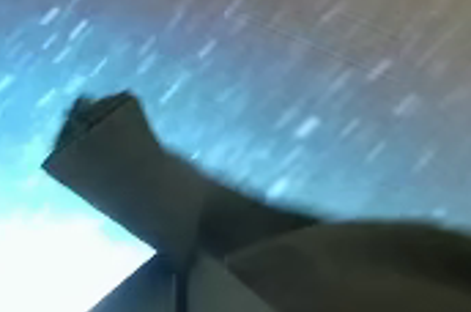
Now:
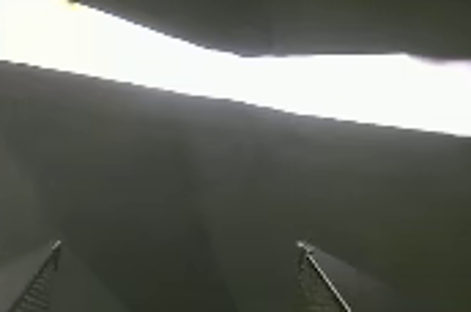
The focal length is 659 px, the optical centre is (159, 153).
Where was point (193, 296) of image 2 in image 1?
out of view
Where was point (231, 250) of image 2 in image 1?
out of view
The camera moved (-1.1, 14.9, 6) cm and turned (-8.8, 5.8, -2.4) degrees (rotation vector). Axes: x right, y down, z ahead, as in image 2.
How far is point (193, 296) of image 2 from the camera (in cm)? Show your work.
Match in image 1: out of view, so can't triangulate
Depth by eye ~ 29.8 cm
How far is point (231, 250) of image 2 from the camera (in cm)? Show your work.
Match in image 1: out of view, so can't triangulate
Depth by eye ~ 30.3 cm
